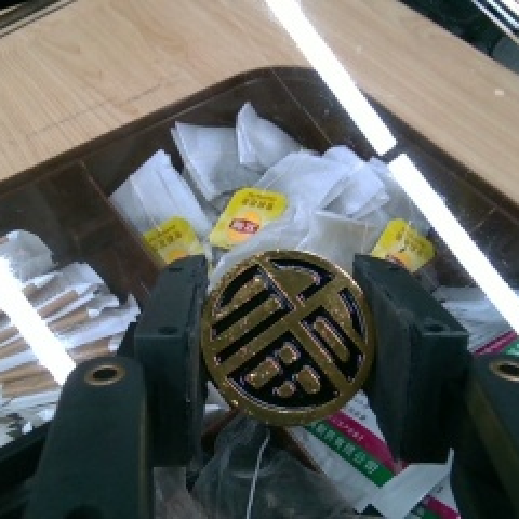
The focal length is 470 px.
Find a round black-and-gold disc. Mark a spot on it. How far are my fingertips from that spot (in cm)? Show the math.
Where the fingertips would meet: at (278, 286), depth: about 11.2 cm
Round black-and-gold disc: at (288, 331), depth: about 8.9 cm
Forward = object depth - fingertip depth = 8.9 - 11.2 = -2.3 cm
Right of the fingertips: about 0.0 cm
Down from the fingertips: about 0.7 cm
Straight-line distance = sqrt(forward^2 + right^2 + down^2) = sqrt((-2.3)^2 + 0.0^2 + 0.7^2) = 2.4 cm
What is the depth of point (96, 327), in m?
0.179
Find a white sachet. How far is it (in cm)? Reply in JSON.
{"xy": [267, 143], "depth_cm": 23.4}
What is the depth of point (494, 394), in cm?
6.3
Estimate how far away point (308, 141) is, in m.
0.252
